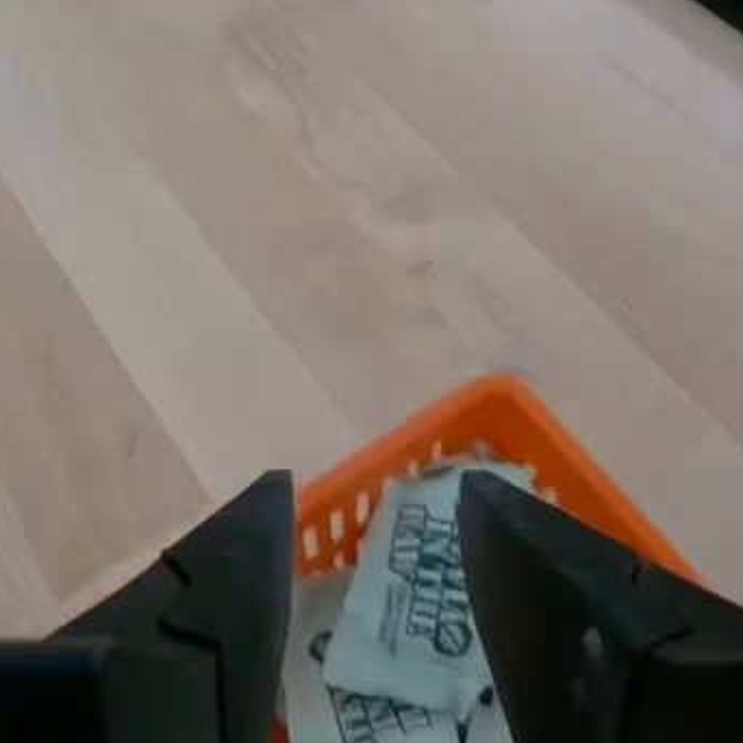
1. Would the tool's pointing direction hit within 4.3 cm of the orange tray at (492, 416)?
yep
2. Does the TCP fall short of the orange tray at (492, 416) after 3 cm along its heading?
yep
